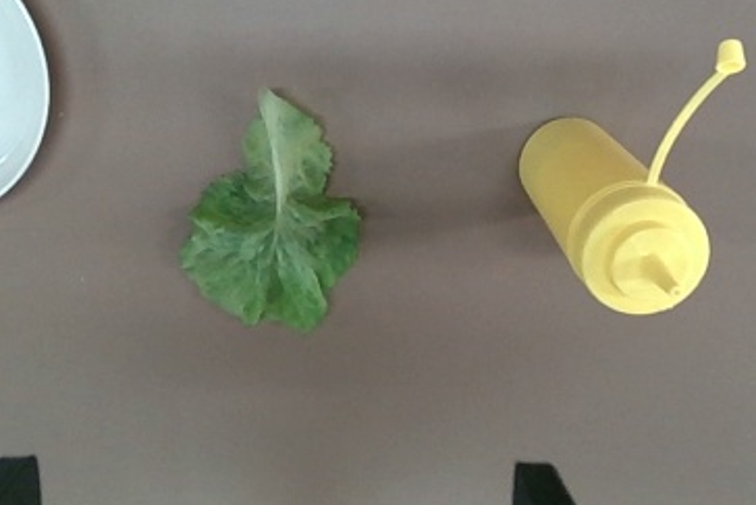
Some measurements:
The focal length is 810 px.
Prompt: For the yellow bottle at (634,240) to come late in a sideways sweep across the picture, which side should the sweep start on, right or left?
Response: left

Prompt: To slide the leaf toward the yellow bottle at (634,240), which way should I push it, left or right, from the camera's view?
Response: right

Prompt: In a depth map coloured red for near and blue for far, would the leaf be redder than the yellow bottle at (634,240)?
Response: no

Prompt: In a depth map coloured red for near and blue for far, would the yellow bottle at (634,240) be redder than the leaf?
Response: yes

